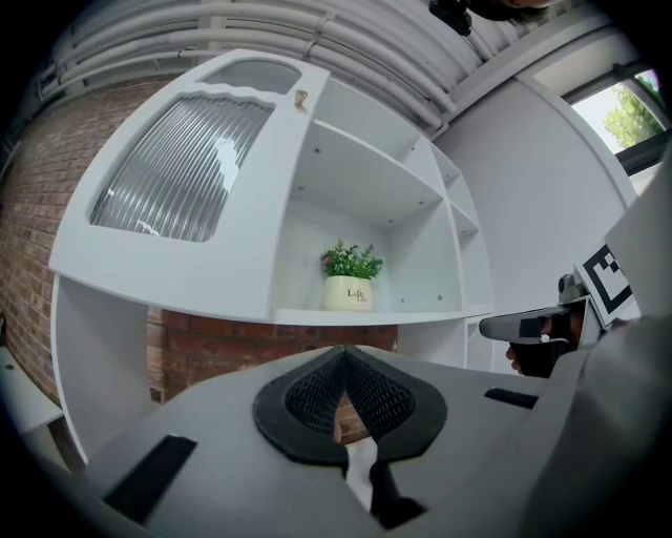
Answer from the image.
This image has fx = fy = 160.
(1) In this picture, how far from the camera is the spot at pixel (468, 227)?
[1] 19.6 in
[2] 13.1 in
Solution: [1] 19.6 in
(2) Tell which is farther away: the spot at pixel (359, 292) or the spot at pixel (424, 295).
[1] the spot at pixel (424, 295)
[2] the spot at pixel (359, 292)
Solution: [1] the spot at pixel (424, 295)
(3) Report the depth value at the spot at pixel (479, 307).
[1] 14.2 in
[2] 30.1 in
Solution: [1] 14.2 in
